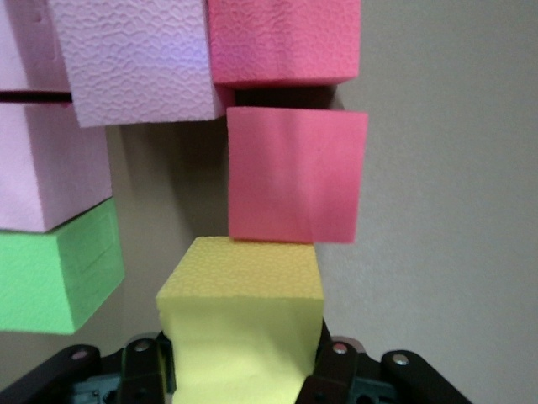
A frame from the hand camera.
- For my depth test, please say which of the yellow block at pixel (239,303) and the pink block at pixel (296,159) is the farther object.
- The pink block.
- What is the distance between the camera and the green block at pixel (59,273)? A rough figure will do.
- Roughly 168 mm.
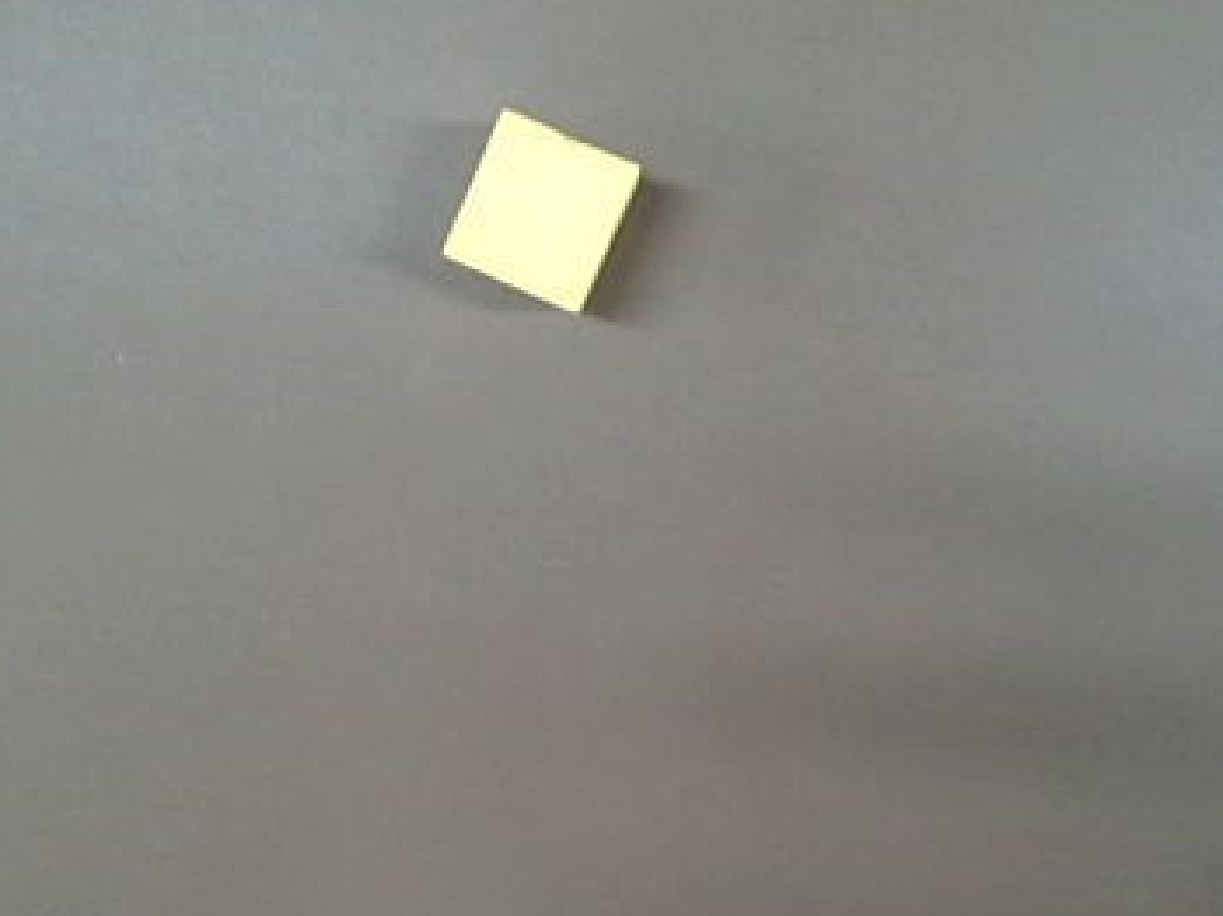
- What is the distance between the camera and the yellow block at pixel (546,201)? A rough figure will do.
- Roughly 534 mm.
